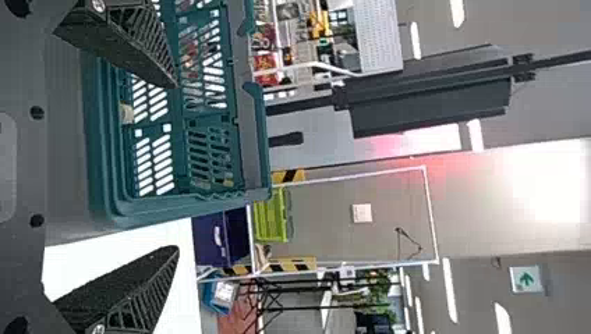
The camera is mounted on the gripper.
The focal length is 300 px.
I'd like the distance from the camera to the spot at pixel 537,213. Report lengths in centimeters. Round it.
Somewhere near 188 cm.
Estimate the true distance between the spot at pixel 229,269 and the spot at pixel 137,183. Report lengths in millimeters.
Approximately 1991 mm.
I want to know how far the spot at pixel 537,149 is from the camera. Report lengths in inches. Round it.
Depth: 75 in.
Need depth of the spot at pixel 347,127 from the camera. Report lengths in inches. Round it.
The spot at pixel 347,127 sits about 84 in away.
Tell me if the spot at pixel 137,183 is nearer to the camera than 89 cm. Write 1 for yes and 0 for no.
1
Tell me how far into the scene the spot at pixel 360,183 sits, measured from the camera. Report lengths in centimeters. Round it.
It's about 212 cm away.
